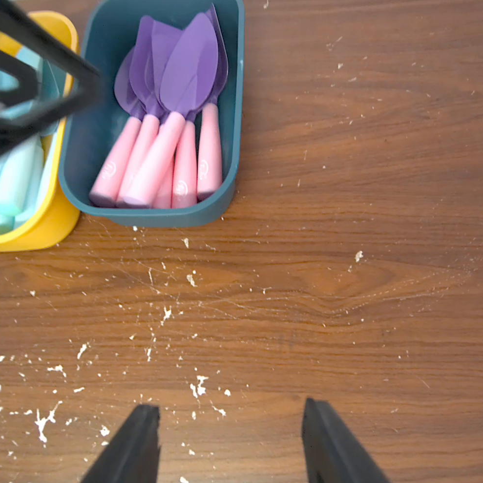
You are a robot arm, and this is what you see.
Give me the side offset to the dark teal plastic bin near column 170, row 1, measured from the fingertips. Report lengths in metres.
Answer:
Left: 0.06 metres.
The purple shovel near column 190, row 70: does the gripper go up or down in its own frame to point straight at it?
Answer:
Up.
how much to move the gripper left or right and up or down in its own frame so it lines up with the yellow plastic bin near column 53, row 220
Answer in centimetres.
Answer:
Left: 16 centimetres, down: 4 centimetres.
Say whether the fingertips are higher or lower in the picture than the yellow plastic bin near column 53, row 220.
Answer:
Lower.
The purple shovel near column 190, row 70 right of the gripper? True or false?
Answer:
False.
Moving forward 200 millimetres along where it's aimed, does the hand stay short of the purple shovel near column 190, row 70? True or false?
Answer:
True.
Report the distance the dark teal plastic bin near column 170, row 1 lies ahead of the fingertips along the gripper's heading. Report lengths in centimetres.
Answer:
37 centimetres.
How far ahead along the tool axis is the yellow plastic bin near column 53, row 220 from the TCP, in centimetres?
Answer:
22 centimetres.
